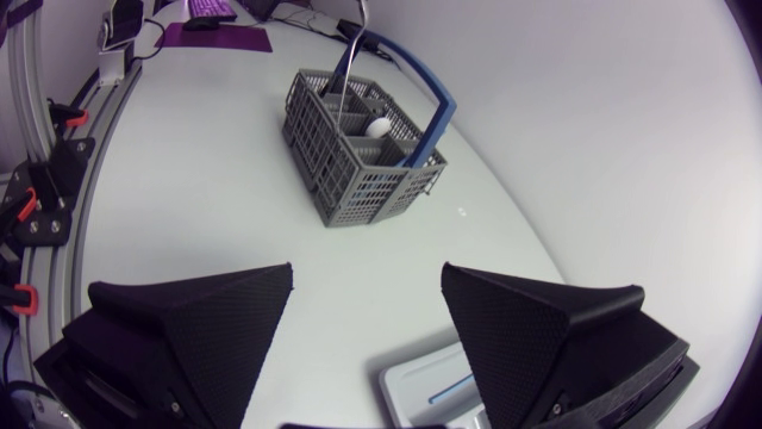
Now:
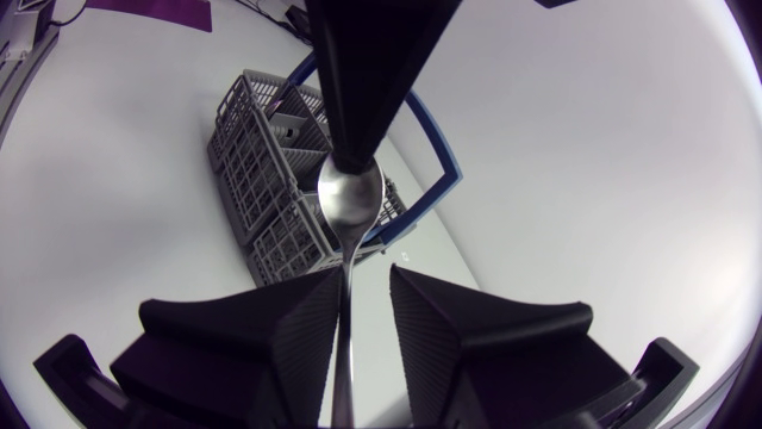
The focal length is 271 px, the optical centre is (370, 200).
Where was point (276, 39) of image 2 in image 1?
[331, 50]
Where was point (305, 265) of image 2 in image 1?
[347, 179]
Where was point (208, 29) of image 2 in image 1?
[269, 50]
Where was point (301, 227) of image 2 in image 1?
[345, 156]
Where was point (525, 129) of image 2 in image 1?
[564, 87]
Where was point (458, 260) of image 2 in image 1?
[522, 222]
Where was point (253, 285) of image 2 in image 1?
[318, 218]
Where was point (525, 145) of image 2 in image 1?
[567, 103]
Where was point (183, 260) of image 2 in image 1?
[265, 199]
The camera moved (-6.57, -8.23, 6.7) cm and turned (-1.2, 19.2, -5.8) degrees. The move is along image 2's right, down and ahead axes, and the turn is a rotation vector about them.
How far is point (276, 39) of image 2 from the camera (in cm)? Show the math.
In image 1: (331, 50)
Lens distortion: too large to triangulate
Depth by eye ≈ 68.8 cm
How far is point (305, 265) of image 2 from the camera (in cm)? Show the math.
In image 1: (347, 179)
Lens distortion: small
Without the rotation = (347, 179) rotated by (1.2, -19.2, 5.8) degrees = (252, 164)
Parallax in y = 164 - 265 = -101 px
Pixels from centre = 164 - 200 = -36 px
Depth = (focal length · move down - pixels from centre · move ahead) / parallax = (271 · (-8.23) - (-36) · 6.7) / (-101) = (-2230.33 - (-241.2)) / (-101) = -1989.13 / (-101) = 19.7 cm
